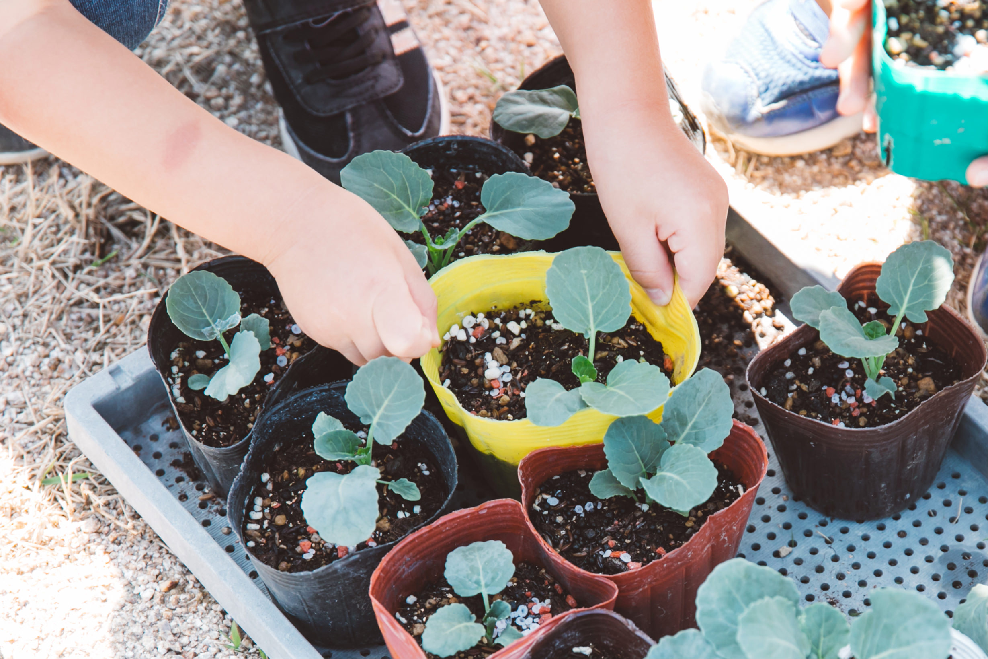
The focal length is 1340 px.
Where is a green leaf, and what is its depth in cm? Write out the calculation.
Position in the image: (900, 627)
Opposite edges: (851, 627), (950, 627)
Size in pixels = 950 - 851 = 99 px
Actual size ≈ 2.9 cm
Depth = focal length * actual size / size in pixels = 1340 * 2.9 / 99 = 39.3 cm
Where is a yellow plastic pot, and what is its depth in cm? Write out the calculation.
Position in the image: (523, 289)
Opposite edges: (423, 370), (697, 330)
Size in pixels = sqrt((697 - 423)^2 + (370 - 330)^2) = 277 px
Actual size ≈ 10.7 cm
Depth = focal length * actual size / size in pixels = 1340 * 10.7 / 277 = 51.8 cm
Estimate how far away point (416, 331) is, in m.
0.463
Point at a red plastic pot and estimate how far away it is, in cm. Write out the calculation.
Position in the image: (678, 567)
Opposite edges: (525, 515), (739, 541)
Size in pixels = sqrt((739 - 525)^2 + (541 - 515)^2) = 216 px
Actual size ≈ 7.6 cm
Depth = focal length * actual size / size in pixels = 1340 * 7.6 / 216 = 47.1 cm
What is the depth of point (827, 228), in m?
0.641
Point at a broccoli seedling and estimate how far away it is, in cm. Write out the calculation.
Position in the image: (415, 196)
Opposite edges: (344, 186), (569, 218)
Size in pixels = sqrt((569 - 344)^2 + (218 - 186)^2) = 227 px
Actual size ≈ 8.9 cm
Depth = focal length * actual size / size in pixels = 1340 * 8.9 / 227 = 52.5 cm
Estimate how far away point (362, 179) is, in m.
0.527
